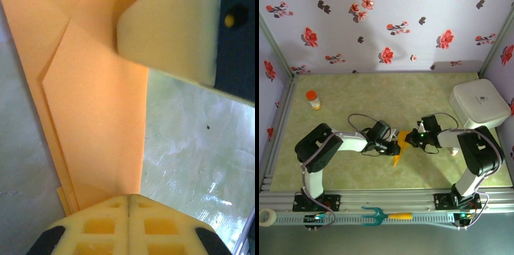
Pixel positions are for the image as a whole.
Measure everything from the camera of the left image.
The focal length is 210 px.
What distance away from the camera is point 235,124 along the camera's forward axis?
18.2 centimetres

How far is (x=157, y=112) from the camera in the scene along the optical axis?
0.347 feet

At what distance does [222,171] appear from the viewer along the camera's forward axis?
0.17 meters

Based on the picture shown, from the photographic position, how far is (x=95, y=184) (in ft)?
0.27

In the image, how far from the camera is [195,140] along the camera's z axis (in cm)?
13.6

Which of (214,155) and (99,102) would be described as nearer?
(99,102)

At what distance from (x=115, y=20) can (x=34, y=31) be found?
31 millimetres

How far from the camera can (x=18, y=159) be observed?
0.06m

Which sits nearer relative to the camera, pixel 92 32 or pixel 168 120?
pixel 92 32

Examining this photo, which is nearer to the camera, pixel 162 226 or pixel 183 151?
pixel 162 226

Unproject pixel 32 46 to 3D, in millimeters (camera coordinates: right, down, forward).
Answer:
(-28, -24, 60)

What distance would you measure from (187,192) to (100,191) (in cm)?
7.6

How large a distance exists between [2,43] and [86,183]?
5.3cm

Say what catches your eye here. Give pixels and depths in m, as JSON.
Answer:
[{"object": "layered paper", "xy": [95, 106], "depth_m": 0.076}]

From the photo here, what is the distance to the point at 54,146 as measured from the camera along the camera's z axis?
0.07 m

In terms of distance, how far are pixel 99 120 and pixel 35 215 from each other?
0.04 m

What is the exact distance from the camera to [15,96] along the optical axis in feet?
0.20

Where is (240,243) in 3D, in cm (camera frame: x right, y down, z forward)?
(13.1, 13.3, 23.9)
